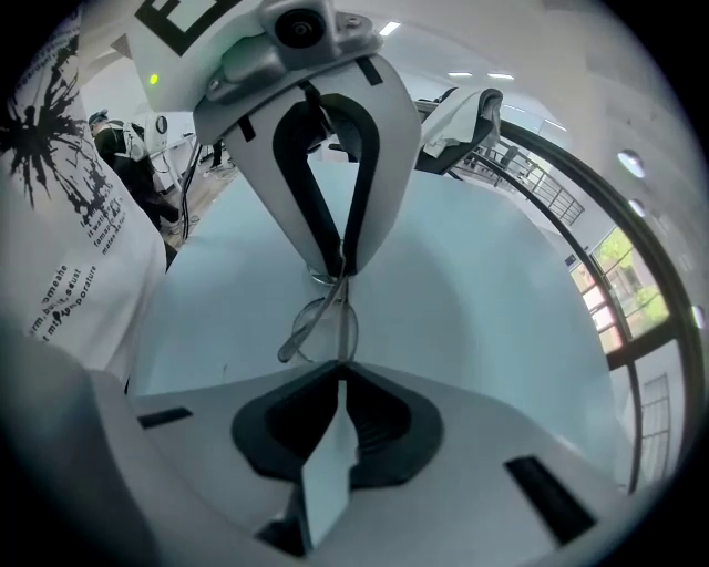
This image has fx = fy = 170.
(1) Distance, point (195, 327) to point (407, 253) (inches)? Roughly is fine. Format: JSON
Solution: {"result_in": 10}
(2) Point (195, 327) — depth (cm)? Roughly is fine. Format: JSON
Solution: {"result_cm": 13}
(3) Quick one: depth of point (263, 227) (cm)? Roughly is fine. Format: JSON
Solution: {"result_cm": 21}
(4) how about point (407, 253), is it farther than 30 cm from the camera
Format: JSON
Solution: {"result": false}
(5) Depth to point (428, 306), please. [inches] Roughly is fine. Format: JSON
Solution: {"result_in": 6}
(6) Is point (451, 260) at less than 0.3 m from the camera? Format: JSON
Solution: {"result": true}
